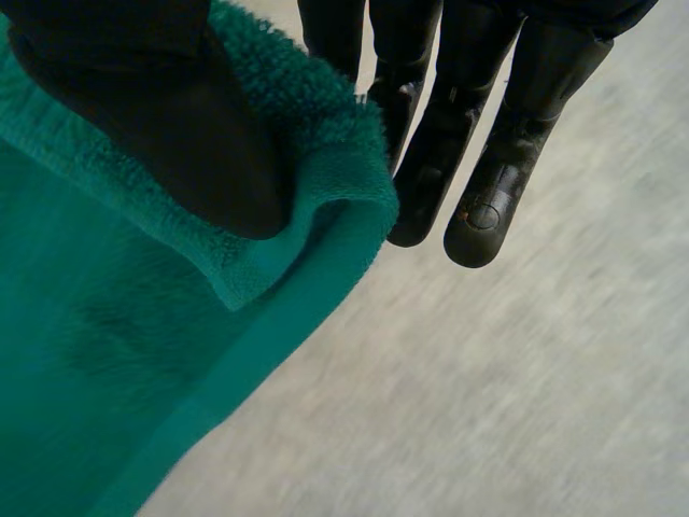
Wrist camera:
Q: From where this photo was taken, how far away is the spot at pixel (482,305)?
A: 61.1 centimetres
B: 102.7 centimetres
C: 36.4 centimetres
D: 21.7 centimetres
A: A
Q: Along the viewing direction, how far away is the spot at pixel (392,268)?
A: 106.1 centimetres
B: 19.0 centimetres
C: 33.8 centimetres
D: 59.8 centimetres
A: D
Q: Let me know whether the spot at pixel (392,428) is farther from the camera than 100 centimetres.
A: No
B: Yes
A: A
Q: Is the spot at pixel (502,471) less than 150 centimetres away from where the picture was taken?
A: Yes
B: No
A: A
Q: What's the range from the camera to the spot at pixel (666,173)?
A: 100.0 centimetres
B: 156.2 centimetres
C: 64.1 centimetres
D: 41.0 centimetres
A: C
Q: Work out how far the spot at pixel (360,343) is from the camera's viewpoint.
A: 59.2 centimetres
B: 40.6 centimetres
A: A
Q: Length of the straight line joining the spot at pixel (360,343) and the spot at pixel (392,268)?
A: 21.6 centimetres
B: 11.3 centimetres
A: B
Q: I'd like the distance from the camera to the spot at pixel (629,264).
A: 41.1 centimetres
B: 63.4 centimetres
C: 97.7 centimetres
A: B
